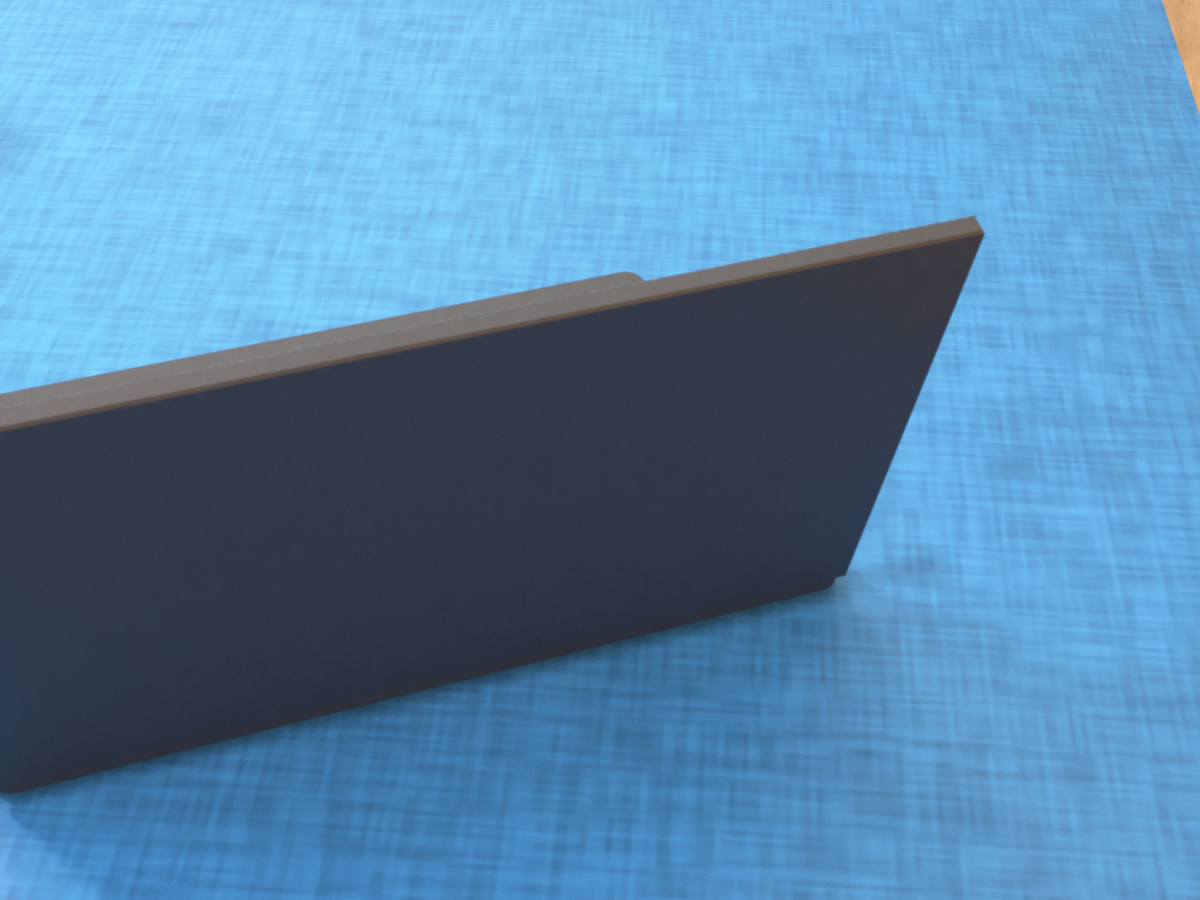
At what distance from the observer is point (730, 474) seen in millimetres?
717

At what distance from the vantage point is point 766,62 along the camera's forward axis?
1.171 m

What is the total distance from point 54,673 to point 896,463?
1.261ft

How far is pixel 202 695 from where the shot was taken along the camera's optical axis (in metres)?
0.716

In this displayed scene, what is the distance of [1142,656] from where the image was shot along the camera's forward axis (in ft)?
2.603

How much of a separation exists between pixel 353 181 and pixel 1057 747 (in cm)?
49.8

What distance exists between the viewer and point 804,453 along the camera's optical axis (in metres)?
0.723

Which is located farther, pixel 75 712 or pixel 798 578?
pixel 798 578

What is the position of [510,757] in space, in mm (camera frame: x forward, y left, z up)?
(746, 33, -114)

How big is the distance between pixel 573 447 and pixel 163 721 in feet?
0.609

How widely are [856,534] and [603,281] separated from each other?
236 millimetres

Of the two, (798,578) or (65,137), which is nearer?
(798,578)

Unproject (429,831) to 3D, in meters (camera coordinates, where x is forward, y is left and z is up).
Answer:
(0.718, 0.061, -0.136)

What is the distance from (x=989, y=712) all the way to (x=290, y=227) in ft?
1.485

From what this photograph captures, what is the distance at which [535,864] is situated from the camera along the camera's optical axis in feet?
2.320

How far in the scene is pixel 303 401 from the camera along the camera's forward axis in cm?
59.6

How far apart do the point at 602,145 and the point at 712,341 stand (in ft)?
1.541

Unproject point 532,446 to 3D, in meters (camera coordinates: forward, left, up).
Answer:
(0.658, 0.022, 0.001)

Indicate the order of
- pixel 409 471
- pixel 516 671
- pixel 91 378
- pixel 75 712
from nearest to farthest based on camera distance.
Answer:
pixel 409 471, pixel 75 712, pixel 516 671, pixel 91 378

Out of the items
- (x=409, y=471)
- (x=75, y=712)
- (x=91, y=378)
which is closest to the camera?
(x=409, y=471)

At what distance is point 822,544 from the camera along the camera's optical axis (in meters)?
0.786

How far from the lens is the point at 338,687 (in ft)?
2.448
